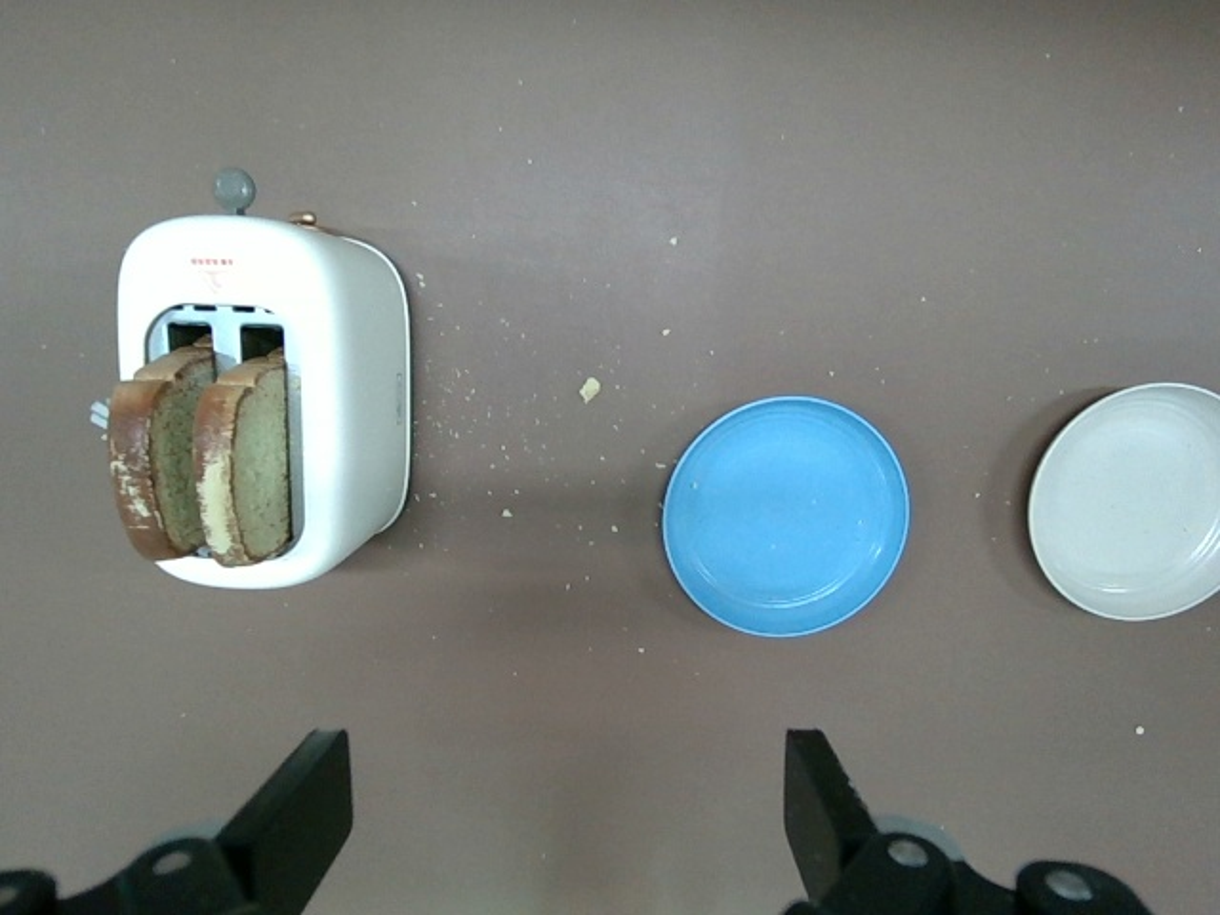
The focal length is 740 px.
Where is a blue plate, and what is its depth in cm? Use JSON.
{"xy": [786, 523], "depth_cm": 60.9}
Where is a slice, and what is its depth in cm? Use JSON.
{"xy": [149, 429], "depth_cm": 36.6}
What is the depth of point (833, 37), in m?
0.546
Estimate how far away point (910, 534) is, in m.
0.619
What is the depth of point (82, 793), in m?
0.648
